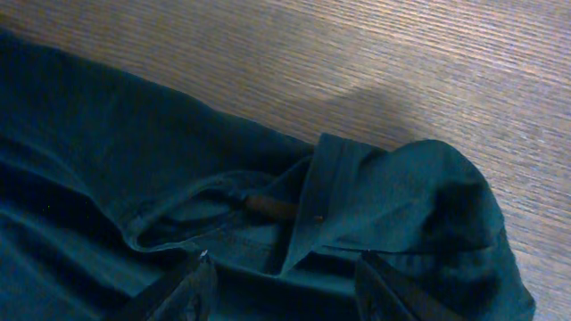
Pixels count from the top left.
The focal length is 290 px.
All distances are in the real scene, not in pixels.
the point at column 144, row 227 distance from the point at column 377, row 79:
6 in
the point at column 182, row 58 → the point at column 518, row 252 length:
8 in
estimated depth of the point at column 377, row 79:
6 in
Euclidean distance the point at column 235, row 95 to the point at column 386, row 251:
5 in
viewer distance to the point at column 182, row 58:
7 in
